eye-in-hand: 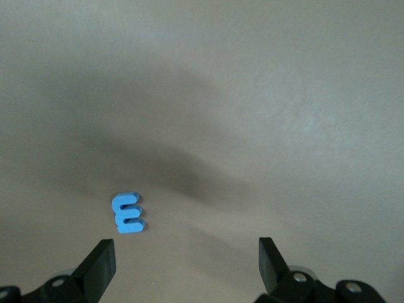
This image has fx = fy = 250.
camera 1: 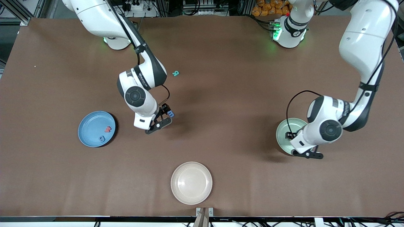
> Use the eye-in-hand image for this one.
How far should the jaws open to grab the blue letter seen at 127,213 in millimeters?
25
